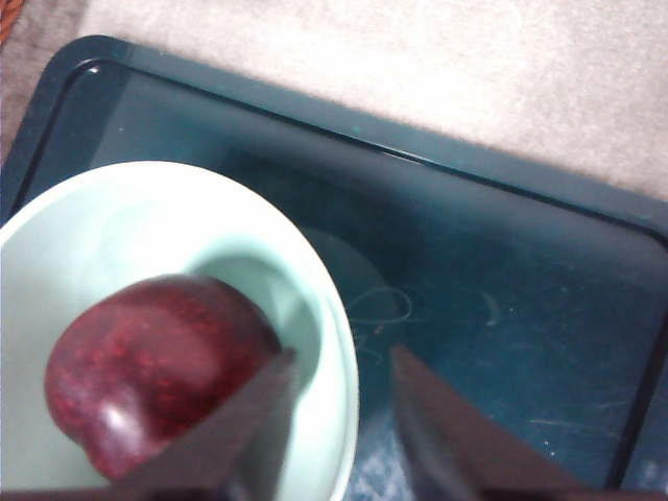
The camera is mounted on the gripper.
How far is the plum seen at (156, 364) displaced sideways from the gripper fingers, in millimeters? Reply in plain English.
The left-right offset of the plum seen at (156, 364) with respect to the end effector is 46 millimetres to the left.
